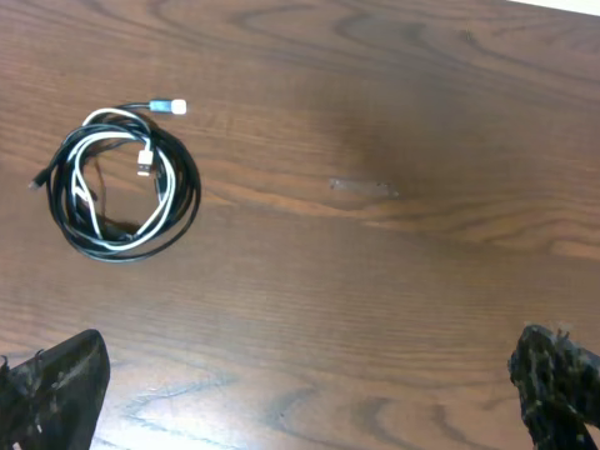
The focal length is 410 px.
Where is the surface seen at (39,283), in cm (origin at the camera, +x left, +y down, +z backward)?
(27.5, 6.1, -42.7)

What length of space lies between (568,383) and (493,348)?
1.342 ft

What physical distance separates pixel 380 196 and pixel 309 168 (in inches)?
3.53

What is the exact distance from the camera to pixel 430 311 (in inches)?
17.47

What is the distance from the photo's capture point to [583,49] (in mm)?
542

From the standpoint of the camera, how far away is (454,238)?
18.32 inches

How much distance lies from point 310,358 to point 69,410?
0.362 meters

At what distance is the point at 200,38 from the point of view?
0.510 metres

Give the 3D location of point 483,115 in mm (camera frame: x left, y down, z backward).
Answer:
(-231, -138, -507)

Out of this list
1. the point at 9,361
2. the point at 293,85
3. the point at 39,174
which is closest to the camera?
the point at 9,361

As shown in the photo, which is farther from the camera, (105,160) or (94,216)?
(105,160)

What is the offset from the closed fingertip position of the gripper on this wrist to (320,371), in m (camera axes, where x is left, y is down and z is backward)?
(-0.021, 0.118, -0.327)

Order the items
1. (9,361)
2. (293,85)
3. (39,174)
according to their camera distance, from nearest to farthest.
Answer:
(9,361)
(39,174)
(293,85)

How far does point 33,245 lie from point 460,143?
1.654ft

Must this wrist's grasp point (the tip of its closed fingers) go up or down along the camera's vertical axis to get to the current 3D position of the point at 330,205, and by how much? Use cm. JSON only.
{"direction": "up", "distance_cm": 5.7}

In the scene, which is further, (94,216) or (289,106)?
(289,106)

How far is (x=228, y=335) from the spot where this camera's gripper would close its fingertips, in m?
0.349

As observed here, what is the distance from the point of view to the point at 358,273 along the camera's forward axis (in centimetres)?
44.9

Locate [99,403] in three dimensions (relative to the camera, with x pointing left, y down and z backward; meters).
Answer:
(0.046, 0.041, -0.092)

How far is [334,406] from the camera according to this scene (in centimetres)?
41.5

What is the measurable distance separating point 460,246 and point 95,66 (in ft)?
1.593

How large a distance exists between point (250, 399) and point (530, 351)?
0.371m

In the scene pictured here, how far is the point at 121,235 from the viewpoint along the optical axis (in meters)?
0.436

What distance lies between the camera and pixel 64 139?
46.4 centimetres

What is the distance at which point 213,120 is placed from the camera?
0.484 m

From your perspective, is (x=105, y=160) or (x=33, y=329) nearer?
(x=33, y=329)

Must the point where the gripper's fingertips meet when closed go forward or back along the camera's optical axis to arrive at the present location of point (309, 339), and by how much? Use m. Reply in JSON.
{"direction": "forward", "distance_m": 0.335}
